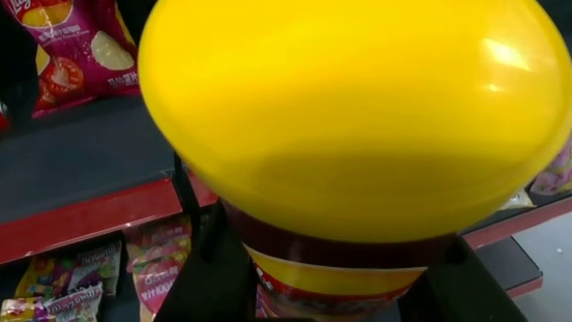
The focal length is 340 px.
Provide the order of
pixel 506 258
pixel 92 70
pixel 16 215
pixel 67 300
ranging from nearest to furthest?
pixel 16 215 < pixel 92 70 < pixel 67 300 < pixel 506 258

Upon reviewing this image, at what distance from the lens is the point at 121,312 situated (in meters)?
0.670

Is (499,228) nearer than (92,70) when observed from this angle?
No

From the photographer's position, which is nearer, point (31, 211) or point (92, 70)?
point (31, 211)

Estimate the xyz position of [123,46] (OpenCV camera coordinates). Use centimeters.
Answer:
(-21.5, -15.2, 45.5)

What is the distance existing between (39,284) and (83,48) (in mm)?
581

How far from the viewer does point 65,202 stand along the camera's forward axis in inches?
13.13

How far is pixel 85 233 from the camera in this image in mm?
342

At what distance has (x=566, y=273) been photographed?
1.072 m

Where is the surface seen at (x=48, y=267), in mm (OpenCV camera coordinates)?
(-533, 240, 755)

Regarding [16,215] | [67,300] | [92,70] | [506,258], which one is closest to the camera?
[16,215]

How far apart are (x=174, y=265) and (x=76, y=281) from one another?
0.233 meters

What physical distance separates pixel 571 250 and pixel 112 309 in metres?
1.412

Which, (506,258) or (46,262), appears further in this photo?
(506,258)

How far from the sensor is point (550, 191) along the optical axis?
75.4 cm

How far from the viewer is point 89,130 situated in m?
0.418

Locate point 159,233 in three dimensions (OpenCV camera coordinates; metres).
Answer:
(-0.289, 0.168, 0.776)

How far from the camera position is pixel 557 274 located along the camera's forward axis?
3.512 feet

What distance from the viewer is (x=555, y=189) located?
0.750 metres

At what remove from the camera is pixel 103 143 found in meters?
0.395

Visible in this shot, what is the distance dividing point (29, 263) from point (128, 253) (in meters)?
0.233

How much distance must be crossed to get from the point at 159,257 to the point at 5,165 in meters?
0.369

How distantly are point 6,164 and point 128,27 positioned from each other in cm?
24.9
